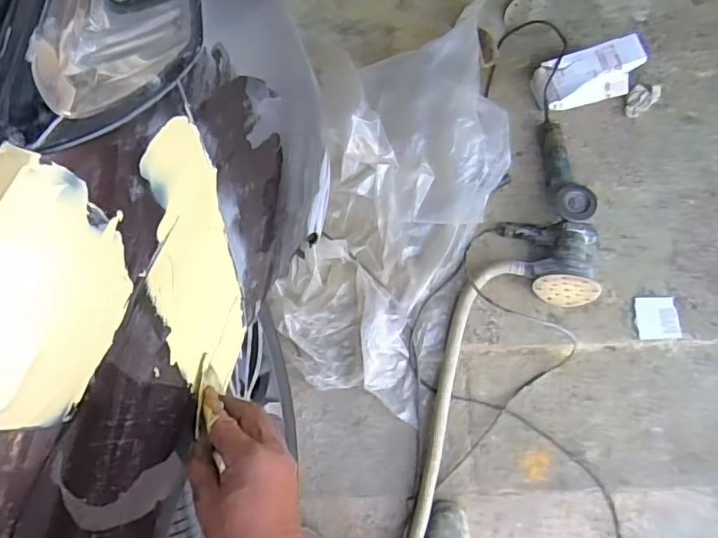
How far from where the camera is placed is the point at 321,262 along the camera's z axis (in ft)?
4.271

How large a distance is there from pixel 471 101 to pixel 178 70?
1044mm

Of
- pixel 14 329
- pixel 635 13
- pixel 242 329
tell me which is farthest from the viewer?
pixel 635 13

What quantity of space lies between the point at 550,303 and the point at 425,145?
1.601ft

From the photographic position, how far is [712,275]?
53.98 inches

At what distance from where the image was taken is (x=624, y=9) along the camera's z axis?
1641 mm

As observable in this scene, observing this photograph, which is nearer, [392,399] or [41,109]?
[41,109]

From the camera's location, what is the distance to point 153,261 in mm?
435

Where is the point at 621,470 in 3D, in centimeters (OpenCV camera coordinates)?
(57.6, 44.1, 122.5)

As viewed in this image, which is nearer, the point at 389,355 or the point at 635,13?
the point at 389,355

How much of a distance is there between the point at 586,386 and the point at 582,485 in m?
0.215

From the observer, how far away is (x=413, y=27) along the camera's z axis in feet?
5.214

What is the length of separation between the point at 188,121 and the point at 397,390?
0.956m

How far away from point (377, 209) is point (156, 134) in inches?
37.44

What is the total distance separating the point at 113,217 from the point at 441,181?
1.024 m

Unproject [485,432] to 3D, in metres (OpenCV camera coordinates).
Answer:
(0.291, 0.375, 1.274)

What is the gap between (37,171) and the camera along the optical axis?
0.349 meters

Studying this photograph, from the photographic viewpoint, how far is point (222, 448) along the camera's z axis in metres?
0.471

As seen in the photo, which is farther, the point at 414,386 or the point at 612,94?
the point at 612,94

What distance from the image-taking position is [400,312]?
1.304m

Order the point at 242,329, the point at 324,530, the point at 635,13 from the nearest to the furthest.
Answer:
the point at 242,329, the point at 324,530, the point at 635,13

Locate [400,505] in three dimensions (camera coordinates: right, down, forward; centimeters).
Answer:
(9.0, 52.2, 122.8)

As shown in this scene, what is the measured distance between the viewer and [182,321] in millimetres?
493
